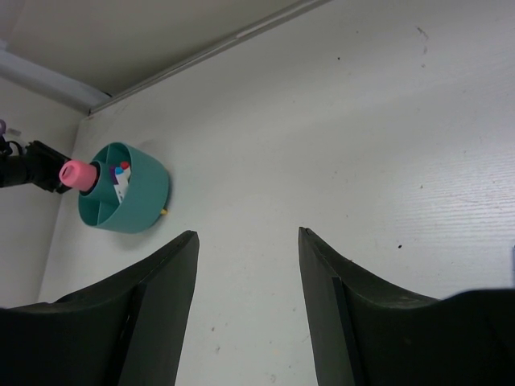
- Do you know how wide the teal cup at <133, 216> is in m?
- 0.109 m
- Range to the teal cup at <133, 216> in m?
- 0.488 m
